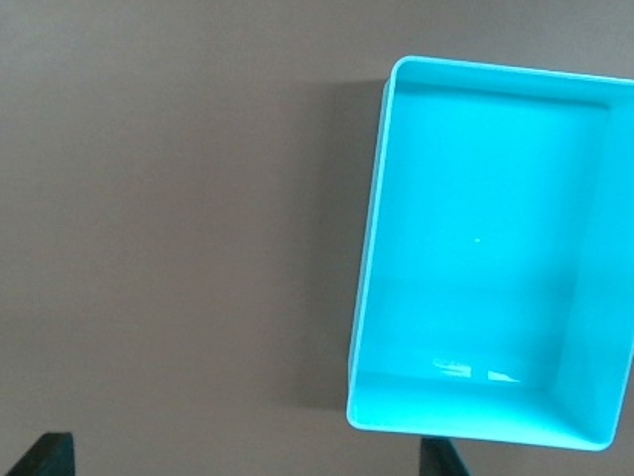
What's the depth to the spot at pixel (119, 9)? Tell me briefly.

Depth: 53.7 centimetres.

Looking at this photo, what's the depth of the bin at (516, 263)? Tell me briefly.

Approximately 60.3 centimetres.

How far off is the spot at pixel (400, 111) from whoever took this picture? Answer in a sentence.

It's roughly 56.7 centimetres from the lens.

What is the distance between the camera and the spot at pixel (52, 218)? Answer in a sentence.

The spot at pixel (52, 218) sits about 57.4 centimetres away.

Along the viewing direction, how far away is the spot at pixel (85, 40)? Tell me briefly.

About 54.1 centimetres from the camera.

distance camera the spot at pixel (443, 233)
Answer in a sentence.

The camera is 59.4 centimetres from the spot at pixel (443, 233).

